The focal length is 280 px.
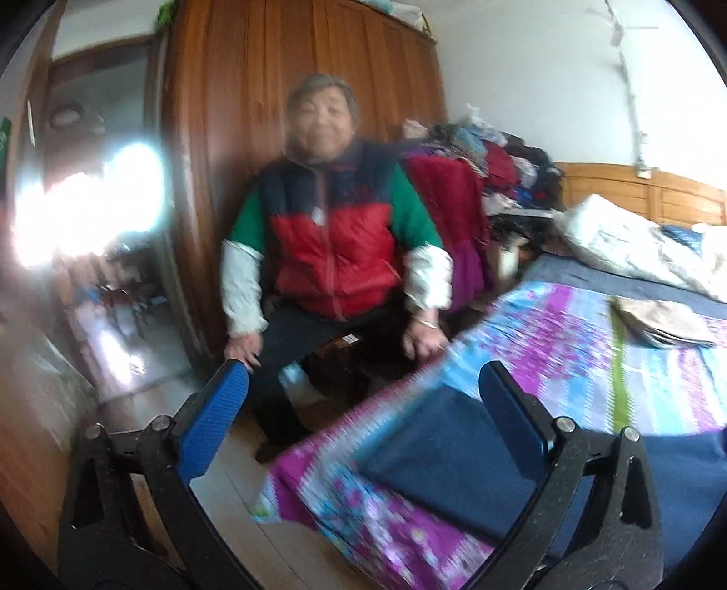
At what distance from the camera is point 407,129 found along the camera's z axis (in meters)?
1.396

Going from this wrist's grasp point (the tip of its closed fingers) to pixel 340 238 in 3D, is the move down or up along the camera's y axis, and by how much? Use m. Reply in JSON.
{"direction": "up", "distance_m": 0.158}

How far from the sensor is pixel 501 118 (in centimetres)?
151.9

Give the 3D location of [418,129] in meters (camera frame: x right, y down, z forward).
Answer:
(0.335, -0.901, 1.373)

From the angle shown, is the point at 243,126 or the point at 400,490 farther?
the point at 243,126

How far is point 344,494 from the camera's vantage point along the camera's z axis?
0.288 metres

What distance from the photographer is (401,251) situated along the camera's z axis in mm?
758

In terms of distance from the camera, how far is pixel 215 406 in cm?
7.7

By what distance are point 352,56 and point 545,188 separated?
132.1 cm

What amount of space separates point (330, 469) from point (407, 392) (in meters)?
0.186

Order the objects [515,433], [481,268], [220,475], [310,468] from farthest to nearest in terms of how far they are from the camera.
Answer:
[481,268] → [220,475] → [310,468] → [515,433]

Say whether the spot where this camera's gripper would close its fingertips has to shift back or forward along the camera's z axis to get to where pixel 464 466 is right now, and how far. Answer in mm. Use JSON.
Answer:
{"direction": "forward", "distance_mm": 143}

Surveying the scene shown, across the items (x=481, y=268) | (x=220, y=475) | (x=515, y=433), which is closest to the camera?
(x=515, y=433)

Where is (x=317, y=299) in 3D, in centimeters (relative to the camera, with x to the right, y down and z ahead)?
(-11.4, 2.9, 76.6)

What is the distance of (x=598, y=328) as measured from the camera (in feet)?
1.691

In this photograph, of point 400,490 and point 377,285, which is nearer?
point 400,490

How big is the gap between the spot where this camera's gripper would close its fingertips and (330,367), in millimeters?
903

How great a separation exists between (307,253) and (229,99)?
821mm

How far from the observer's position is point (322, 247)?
700 mm

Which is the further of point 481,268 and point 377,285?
point 481,268

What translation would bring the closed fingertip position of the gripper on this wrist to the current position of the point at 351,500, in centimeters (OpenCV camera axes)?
(-0.9, 23.2, 14.7)

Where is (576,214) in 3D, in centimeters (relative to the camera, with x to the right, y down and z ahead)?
(104.5, -35.5, 101.2)

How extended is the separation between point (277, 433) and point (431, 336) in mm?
710

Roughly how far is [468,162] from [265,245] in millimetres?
935

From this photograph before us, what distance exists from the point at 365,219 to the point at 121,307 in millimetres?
3083

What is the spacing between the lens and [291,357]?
2.594 ft

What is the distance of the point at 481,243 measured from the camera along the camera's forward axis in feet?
3.712
